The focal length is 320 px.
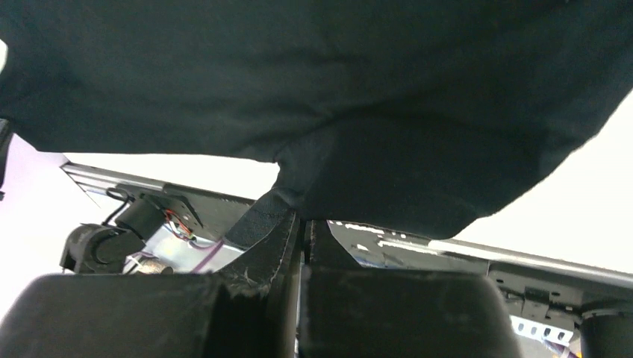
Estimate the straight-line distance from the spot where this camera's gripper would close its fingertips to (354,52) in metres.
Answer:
0.113

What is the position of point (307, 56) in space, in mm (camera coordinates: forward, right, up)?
(212, -4, 80)

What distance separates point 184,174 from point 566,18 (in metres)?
0.433

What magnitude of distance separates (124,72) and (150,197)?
0.990 ft

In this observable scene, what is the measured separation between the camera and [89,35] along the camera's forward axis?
0.899 feet

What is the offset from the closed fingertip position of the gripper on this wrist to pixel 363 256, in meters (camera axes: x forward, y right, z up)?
(0.223, 0.065, -0.074)

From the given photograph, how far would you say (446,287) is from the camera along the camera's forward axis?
1.28 inches

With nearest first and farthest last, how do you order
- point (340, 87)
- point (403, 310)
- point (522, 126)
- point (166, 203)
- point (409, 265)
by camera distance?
point (403, 310)
point (522, 126)
point (340, 87)
point (409, 265)
point (166, 203)

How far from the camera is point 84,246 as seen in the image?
445 millimetres

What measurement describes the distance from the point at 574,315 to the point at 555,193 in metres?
0.136

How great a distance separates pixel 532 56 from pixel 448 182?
8.8cm

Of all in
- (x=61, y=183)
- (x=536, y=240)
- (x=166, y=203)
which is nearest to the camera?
(x=536, y=240)

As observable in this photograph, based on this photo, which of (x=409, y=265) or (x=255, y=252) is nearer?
(x=255, y=252)

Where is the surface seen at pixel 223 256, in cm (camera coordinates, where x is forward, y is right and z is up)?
(58.5, -16.4, -14.6)

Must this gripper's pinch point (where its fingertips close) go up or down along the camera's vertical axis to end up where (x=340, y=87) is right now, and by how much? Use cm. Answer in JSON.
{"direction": "up", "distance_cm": 7.9}

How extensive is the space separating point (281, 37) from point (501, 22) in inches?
5.03

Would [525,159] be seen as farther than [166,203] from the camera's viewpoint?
No

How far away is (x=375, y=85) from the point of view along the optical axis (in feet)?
0.683

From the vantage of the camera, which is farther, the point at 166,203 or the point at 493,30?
the point at 166,203

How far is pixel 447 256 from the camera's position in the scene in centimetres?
30.6

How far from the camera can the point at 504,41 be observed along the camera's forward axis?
16.3 cm

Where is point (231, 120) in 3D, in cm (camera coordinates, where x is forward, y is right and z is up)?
(27.9, -7.1, 5.0)

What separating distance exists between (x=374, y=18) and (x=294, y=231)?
0.137m

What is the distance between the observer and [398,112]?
0.214 metres

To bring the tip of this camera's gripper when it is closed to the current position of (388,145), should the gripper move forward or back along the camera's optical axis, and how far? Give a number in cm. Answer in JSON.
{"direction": "forward", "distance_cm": 7.4}

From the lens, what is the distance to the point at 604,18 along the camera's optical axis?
0.140m

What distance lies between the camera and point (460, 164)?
0.211 meters
